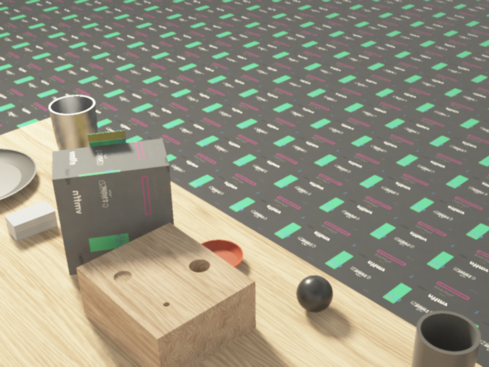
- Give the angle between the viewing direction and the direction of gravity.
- Around 58°.
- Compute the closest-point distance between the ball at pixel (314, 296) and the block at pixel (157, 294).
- Around 5.0 cm.
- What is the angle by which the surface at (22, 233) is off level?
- Around 90°.
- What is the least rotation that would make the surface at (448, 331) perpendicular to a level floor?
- Around 0°.
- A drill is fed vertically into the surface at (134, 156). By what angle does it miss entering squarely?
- Around 0°.
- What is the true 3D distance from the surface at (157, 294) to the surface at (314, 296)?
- Around 16.5 cm.
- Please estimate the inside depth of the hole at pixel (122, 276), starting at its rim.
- Around 0.3 cm.
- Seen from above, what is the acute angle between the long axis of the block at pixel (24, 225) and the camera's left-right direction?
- Around 38°.
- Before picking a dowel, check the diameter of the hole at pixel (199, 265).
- Around 2.2 cm.
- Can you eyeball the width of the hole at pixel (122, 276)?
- Around 1.9 cm.
